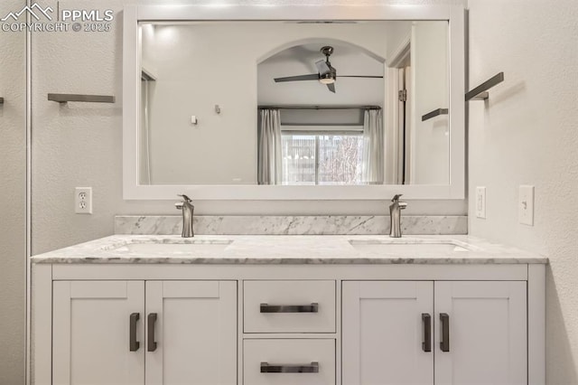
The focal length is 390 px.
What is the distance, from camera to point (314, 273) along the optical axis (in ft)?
3.72

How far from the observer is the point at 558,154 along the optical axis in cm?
106

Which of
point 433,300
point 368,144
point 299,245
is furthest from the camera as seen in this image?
point 368,144

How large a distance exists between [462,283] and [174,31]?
4.86 feet

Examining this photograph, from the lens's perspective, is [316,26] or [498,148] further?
[316,26]

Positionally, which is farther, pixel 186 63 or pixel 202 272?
pixel 186 63

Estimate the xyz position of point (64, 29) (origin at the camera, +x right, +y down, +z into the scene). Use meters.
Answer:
(-0.96, -0.70, 1.67)

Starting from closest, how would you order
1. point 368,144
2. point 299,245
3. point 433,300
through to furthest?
point 433,300 < point 299,245 < point 368,144

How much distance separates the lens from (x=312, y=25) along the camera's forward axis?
166 cm

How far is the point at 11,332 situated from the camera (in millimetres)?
1656

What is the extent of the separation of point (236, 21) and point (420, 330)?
1.39 metres

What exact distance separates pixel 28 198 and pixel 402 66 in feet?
5.53

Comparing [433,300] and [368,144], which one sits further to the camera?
[368,144]

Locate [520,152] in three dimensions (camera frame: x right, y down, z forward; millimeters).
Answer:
(741, -129, 1244)

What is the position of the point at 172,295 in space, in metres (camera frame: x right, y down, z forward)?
(-0.34, 0.30, 1.13)

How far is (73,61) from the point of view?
1665 mm

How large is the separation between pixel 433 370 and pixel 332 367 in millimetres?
289

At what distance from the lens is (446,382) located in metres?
1.12

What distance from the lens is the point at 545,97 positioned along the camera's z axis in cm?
112

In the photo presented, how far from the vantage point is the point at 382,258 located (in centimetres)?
112

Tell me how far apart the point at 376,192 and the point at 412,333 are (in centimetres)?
67

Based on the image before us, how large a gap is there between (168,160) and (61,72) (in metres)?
0.59

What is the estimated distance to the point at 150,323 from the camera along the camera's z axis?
1107mm
